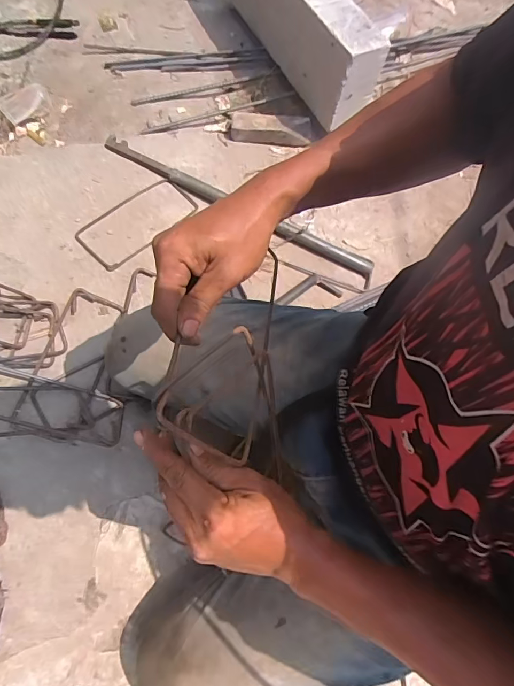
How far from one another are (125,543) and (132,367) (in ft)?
0.846

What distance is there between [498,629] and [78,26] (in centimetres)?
142.2

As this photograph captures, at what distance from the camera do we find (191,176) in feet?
2.844

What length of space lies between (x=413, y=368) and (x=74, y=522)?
52.5cm

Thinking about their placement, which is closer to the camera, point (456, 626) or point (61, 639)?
point (456, 626)

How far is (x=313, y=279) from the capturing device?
87.9 cm

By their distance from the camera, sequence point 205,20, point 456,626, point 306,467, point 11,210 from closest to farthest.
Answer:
point 456,626 → point 306,467 → point 11,210 → point 205,20

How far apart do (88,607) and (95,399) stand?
0.920 ft

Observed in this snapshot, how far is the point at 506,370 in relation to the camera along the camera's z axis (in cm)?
21.5

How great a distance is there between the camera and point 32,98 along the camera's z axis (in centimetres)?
92.6

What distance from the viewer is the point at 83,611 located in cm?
56.5

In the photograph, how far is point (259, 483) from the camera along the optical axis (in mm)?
343

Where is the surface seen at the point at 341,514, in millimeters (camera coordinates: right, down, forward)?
(89, 182, 463)

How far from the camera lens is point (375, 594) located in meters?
0.329

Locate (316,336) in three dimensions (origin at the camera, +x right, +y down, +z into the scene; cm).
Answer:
(7.0, -0.9, 51.0)

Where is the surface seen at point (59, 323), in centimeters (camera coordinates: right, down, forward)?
(-33.1, -3.4, 69.1)

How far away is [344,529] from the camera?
0.460m

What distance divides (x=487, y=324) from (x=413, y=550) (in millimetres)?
240

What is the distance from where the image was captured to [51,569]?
0.566 metres

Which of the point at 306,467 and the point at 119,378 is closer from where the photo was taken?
the point at 306,467

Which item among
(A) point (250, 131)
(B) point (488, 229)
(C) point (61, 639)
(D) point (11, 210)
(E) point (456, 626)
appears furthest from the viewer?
(A) point (250, 131)

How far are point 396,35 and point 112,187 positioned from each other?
0.947m
